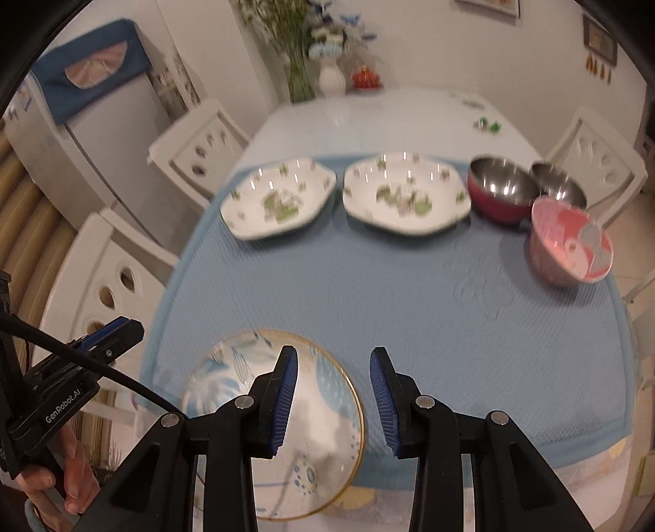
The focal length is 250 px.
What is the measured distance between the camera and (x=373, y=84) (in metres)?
0.65

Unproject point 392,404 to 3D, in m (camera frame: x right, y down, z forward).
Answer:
(0.021, 0.038, 0.077)

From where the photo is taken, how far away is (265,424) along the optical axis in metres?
0.07

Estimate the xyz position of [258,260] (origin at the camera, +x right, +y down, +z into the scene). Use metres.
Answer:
(-0.101, -0.042, 0.348)

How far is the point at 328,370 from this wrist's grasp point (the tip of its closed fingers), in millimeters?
113

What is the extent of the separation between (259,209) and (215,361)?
0.865ft

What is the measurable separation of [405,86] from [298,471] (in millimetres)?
1122

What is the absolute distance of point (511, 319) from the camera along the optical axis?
0.787 feet

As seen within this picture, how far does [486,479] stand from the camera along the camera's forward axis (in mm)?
46

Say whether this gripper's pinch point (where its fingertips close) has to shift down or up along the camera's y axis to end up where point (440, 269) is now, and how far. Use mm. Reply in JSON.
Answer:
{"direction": "up", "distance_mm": 62}

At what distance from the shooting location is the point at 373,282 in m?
0.30

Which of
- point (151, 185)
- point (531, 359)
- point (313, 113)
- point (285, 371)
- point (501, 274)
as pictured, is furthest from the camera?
point (151, 185)

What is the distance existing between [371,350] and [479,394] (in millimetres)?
129

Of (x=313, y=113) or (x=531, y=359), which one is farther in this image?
(x=313, y=113)

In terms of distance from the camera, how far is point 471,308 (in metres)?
0.26

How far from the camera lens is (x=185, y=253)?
1.289 ft

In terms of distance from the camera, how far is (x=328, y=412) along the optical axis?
22.8cm

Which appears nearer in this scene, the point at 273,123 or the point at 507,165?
the point at 507,165

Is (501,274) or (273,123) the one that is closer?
(501,274)

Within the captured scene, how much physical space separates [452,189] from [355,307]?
0.24 meters

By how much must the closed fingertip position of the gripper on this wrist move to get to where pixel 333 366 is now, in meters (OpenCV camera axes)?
(0.002, 0.036, 0.103)

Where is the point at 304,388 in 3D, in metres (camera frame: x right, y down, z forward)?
(-0.026, 0.101, 0.244)

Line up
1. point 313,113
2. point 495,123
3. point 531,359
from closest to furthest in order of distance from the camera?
point 531,359
point 495,123
point 313,113

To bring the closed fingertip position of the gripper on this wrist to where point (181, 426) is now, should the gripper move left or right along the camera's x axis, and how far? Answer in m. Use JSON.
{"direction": "left", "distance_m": 0.047}

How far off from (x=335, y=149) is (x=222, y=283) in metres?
0.37

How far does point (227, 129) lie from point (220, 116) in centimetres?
5.2

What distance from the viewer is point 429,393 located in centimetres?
22.4
